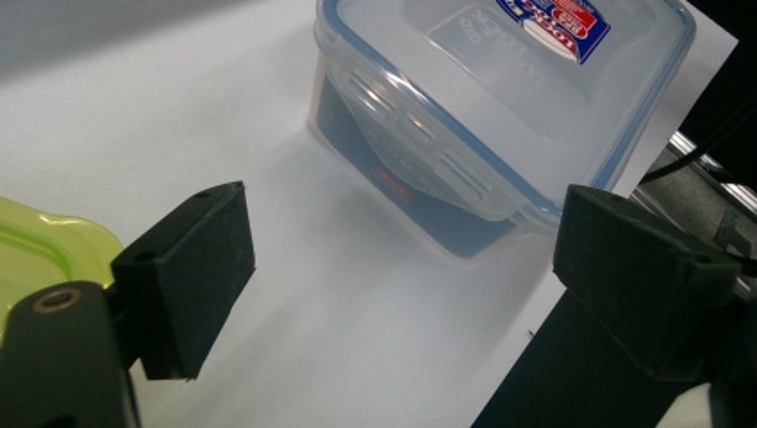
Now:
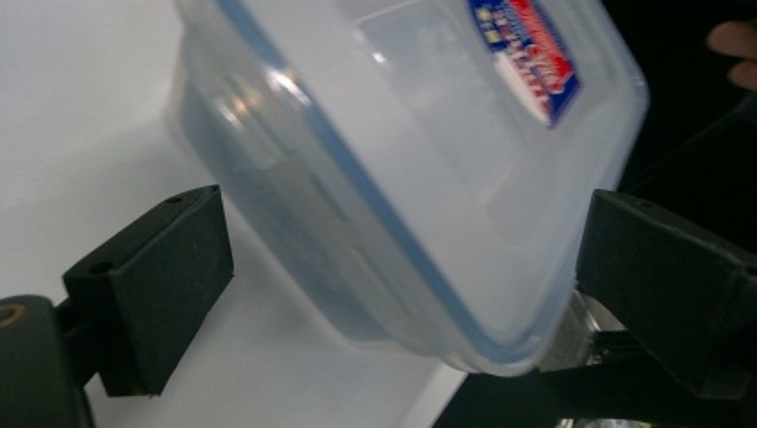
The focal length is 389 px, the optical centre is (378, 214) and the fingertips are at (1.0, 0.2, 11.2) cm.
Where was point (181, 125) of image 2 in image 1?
[318, 125]
